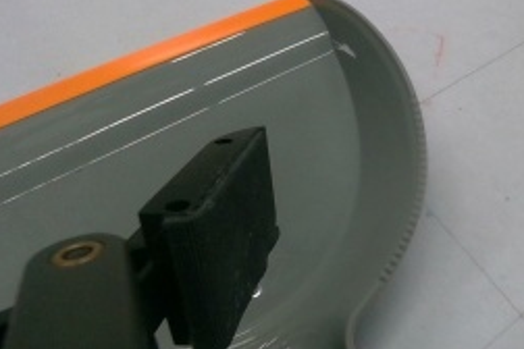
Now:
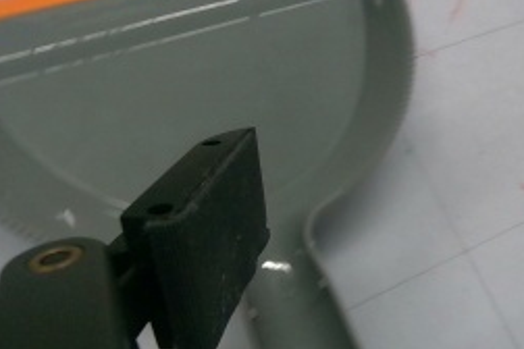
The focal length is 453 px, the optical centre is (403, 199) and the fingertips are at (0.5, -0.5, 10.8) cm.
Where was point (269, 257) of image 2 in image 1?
out of view
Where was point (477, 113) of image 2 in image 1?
[491, 156]
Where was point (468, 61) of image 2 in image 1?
[468, 102]
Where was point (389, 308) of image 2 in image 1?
out of view
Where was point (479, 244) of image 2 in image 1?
out of view
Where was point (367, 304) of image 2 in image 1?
out of view
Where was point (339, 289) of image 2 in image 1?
out of view
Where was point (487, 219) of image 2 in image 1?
out of view
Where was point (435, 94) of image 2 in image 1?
[442, 145]
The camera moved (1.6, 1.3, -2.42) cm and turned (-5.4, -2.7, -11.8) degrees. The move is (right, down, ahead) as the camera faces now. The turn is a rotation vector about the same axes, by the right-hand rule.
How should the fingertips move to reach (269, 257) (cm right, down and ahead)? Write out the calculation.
In image 1: out of view, so can't triangulate
Depth by eye ≈ 17.2 cm
Right of the camera = (x - centre x) * depth / focal length = (269 - 403) * 17.2 / 453 = -5.1 cm
Down from the camera = (y - centre y) * depth / focal length = (257 - 199) * 17.2 / 453 = 2.2 cm
Offset = (right, down, depth) - fingertips = (-5.1, 2.2, 17.2) - (0.5, -0.5, 10.8) = (-5.6, 2.7, 6.4) cm
If I closed now, would that point be between the fingertips? no
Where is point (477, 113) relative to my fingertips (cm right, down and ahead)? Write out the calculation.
In image 1: (491, 156)
Lens distortion: small
Corrected for the turn = (491, 156) rotated by (5.4, 2.7, 11.8) degrees = (526, 134)
Shift in x = 526 - 477 = 49 px
Pixels from centre = 526 - 403 = 123 px
Depth = (focal length * move right - pixels from centre * move ahead) / shift = (453 * 1.6 - 123 * (-2.42)) / 49 = (724.8 - (-297.66)) / 49 = 1022.46 / 49 = 20.9 cm
Right of the camera = (x - centre x) * depth / focal length = (477 - 403) * 20.9 / 453 = 3.4 cm
Down from the camera = (y - centre y) * depth / focal length = (113 - 199) * 20.9 / 453 = -4.0 cm
Offset = (right, down, depth) - fingertips = (3.4, -4.0, 20.9) - (0.5, -0.5, 10.8) = (2.9, -3.5, 10.1) cm
If I closed now, would that point be between the fingertips? no
